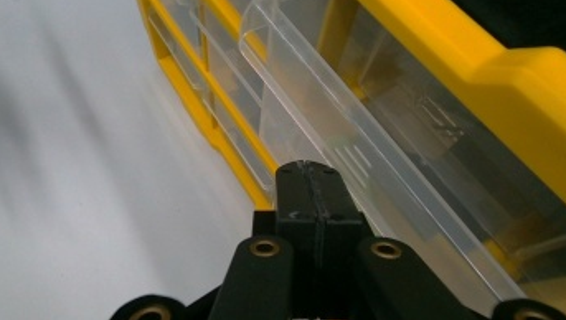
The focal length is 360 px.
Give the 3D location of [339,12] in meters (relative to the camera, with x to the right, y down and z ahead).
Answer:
(0.021, -0.055, 0.136)

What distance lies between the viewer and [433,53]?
0.097 meters

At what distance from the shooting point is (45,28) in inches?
18.43

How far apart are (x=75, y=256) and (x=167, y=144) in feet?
0.497

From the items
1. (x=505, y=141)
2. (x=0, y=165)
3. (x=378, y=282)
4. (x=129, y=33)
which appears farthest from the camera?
(x=129, y=33)

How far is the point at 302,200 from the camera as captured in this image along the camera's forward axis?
0.094 meters

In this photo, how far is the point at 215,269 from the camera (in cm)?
35.8

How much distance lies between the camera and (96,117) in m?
0.419

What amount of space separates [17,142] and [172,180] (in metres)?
0.184

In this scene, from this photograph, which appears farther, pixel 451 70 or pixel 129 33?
pixel 129 33

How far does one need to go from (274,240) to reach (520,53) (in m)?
0.075

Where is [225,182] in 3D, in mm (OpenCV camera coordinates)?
(-65, 25, 402)

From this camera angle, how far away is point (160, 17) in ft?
1.159

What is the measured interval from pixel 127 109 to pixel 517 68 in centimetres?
42.4

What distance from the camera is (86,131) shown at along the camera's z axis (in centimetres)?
41.1

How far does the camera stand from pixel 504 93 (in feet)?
0.280

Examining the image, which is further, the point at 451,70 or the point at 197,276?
the point at 197,276

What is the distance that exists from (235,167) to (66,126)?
0.209m

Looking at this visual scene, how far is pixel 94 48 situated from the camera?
0.464 metres

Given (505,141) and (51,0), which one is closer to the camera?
(505,141)

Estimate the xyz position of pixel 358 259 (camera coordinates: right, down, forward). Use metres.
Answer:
(0.016, 0.021, 0.075)

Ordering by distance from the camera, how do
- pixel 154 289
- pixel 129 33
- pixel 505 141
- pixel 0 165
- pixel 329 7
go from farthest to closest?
pixel 129 33
pixel 0 165
pixel 154 289
pixel 329 7
pixel 505 141

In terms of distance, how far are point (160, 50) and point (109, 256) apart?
24.5 cm
